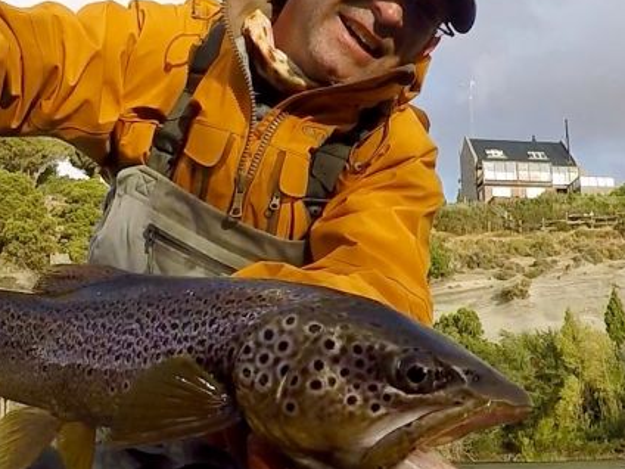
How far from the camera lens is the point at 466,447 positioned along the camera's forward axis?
34105mm

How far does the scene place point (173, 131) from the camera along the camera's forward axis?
450cm

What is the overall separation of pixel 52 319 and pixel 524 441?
30.8m

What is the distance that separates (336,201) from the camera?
4.42 metres

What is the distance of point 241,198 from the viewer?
4.36m

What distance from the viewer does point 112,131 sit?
4.60 m

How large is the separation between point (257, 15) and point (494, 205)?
61.2 meters

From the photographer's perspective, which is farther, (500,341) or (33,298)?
(500,341)

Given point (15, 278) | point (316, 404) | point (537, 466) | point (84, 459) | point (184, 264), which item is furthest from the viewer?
point (15, 278)

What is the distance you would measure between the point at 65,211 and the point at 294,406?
167ft

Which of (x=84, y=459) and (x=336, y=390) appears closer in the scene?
(x=336, y=390)

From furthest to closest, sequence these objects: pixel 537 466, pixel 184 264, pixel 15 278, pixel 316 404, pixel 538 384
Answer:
1. pixel 15 278
2. pixel 538 384
3. pixel 537 466
4. pixel 184 264
5. pixel 316 404

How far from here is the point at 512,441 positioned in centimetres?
3289

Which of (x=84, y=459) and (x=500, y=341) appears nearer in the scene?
(x=84, y=459)

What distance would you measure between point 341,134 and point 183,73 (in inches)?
30.2

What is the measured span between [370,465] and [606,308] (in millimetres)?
41137

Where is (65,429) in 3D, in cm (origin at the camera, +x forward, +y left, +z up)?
(333, 82, -65)

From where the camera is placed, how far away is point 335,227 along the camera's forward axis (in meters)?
4.24

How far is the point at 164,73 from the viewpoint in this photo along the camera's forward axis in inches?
180

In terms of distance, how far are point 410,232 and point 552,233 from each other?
178 feet

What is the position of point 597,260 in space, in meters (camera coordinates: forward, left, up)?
(50.55, -13.99, -1.27)

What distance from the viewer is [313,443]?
2.76 meters

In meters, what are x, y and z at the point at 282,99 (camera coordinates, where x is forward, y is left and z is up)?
(4.56, 0.14, 0.61)
